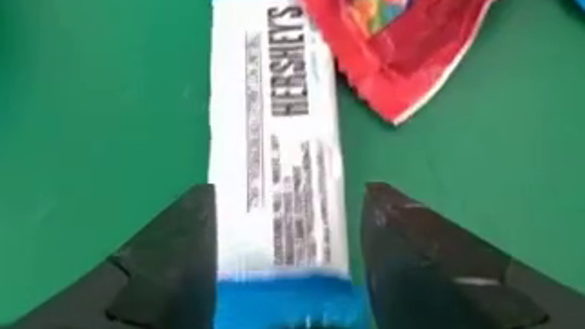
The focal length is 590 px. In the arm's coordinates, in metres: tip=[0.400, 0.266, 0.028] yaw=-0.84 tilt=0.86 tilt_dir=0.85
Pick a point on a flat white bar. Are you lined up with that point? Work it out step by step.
Flat white bar: at (275, 137)
Spot straight below the gripper: (293, 238)
Gap right in the picture ≈ -0.003 m
Gap up in the picture ≈ 0.023 m
Picture right, in the arm's axes = (cos(yaw), sin(yaw)) = (cos(-0.84), sin(-0.84)) = (0.667, -0.745)
Picture up, in the arm's axes = (-sin(yaw), cos(yaw)) = (0.745, 0.667)
Move = gap right * picture right + gap up * picture up = -0.003 * (0.667, -0.745) + 0.023 * (0.745, 0.667) = (0.015, 0.018) m
New position = tip + move = (0.400, 0.266) + (0.015, 0.018) = (0.415, 0.284) m
Length of the move = sqrt(0.015^2 + 0.018^2) = 0.023 m
Lined up (within 0.02 m)? 0.023 >= 0.02, so no
